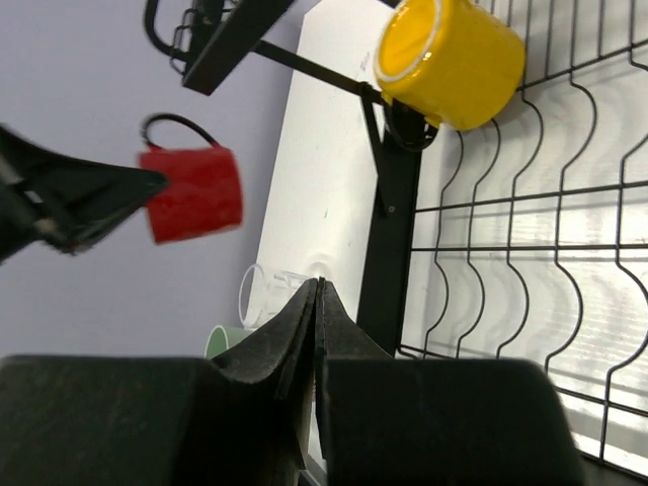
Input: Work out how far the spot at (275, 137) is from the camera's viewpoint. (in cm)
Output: 80.8 centimeters
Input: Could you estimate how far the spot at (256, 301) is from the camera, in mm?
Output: 547 millimeters
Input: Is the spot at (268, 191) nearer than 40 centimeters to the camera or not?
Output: No
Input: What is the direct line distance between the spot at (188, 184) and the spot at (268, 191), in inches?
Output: 18.1 inches
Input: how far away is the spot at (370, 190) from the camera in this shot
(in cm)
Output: 49.0 centimeters
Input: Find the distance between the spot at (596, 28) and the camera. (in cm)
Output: 27.7 centimeters
